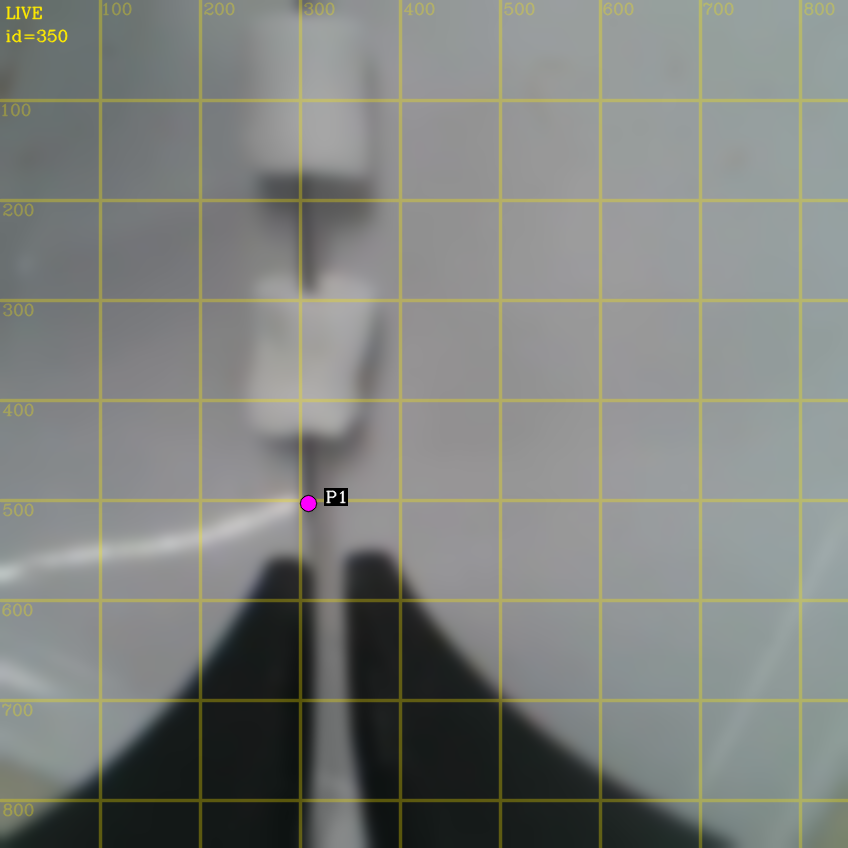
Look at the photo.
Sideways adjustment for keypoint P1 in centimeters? 0.3 cm to the left
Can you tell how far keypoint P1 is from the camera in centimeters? 16.7 cm
